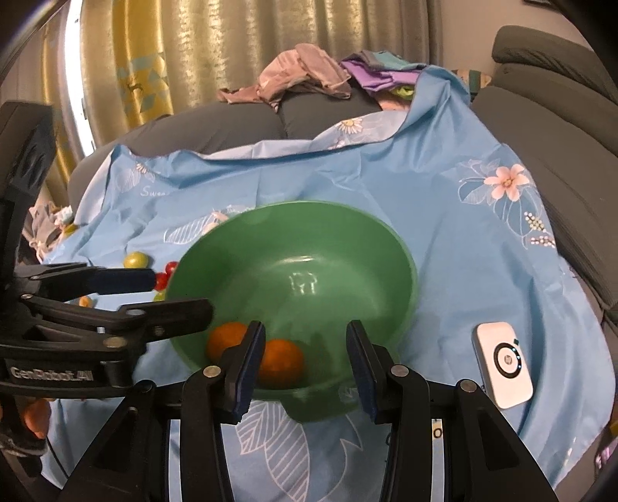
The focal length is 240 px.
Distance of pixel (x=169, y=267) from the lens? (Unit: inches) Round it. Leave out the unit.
11
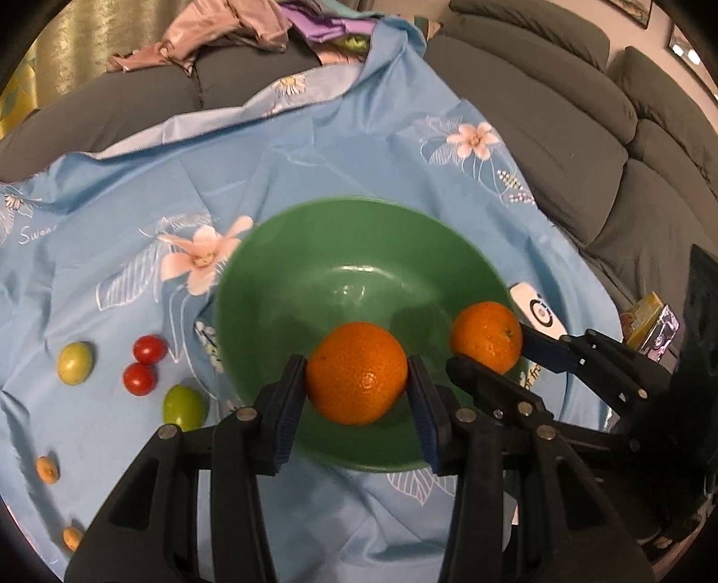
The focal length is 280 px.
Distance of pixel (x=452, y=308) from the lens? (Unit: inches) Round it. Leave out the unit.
10
